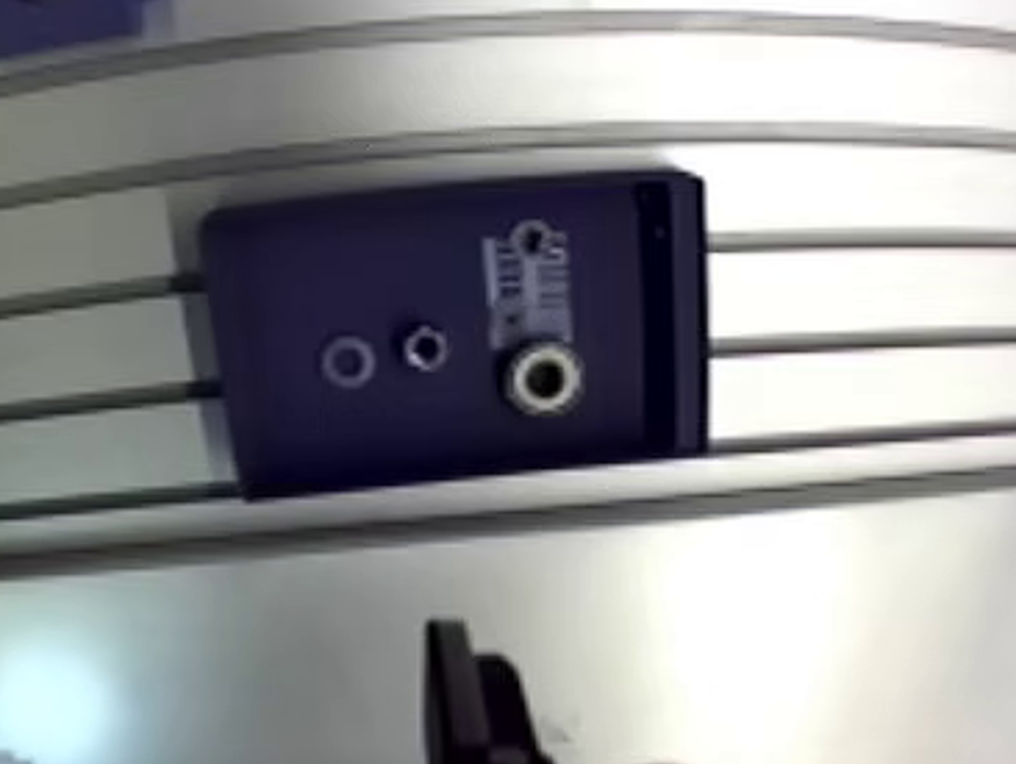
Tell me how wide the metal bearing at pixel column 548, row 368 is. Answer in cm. approx. 3 centimeters
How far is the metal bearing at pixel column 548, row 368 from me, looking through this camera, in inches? approx. 18 inches
